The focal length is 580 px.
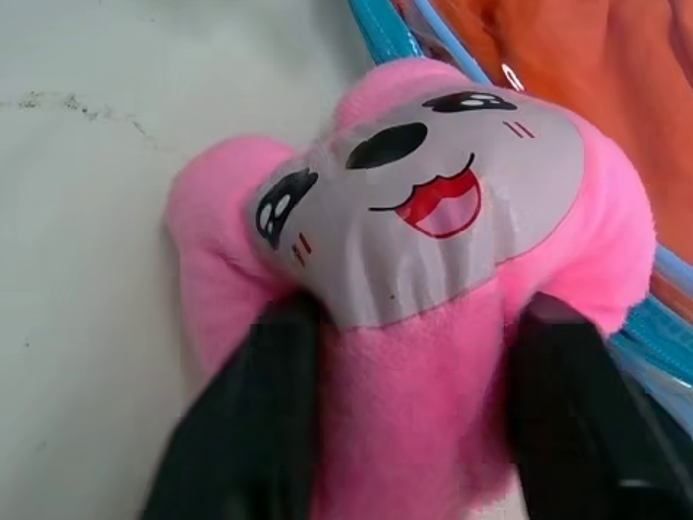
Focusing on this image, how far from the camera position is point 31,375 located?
0.121 meters

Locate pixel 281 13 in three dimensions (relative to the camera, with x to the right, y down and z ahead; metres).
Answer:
(-0.023, -0.087, 0.202)

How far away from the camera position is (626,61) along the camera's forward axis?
154 mm

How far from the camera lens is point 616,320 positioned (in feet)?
0.302

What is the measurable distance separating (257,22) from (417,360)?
0.529 ft

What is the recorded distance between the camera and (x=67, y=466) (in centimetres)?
11.3

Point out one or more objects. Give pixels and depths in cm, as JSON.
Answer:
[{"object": "pink plush", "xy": [410, 343], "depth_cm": 7.4}]

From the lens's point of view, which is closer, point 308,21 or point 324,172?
point 324,172

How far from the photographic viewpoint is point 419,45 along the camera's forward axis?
5.93 inches

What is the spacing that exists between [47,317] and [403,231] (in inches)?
3.68

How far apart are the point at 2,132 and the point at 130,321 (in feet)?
0.231

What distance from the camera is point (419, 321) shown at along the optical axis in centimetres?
7.3

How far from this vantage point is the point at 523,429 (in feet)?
0.246

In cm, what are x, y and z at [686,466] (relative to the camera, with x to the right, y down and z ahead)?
(3.6, 2.2, 6.0)

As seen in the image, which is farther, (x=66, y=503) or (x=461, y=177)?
(x=66, y=503)

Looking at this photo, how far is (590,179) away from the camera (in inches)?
3.30

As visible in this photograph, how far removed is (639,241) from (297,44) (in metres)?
0.140

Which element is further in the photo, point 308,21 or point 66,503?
point 308,21
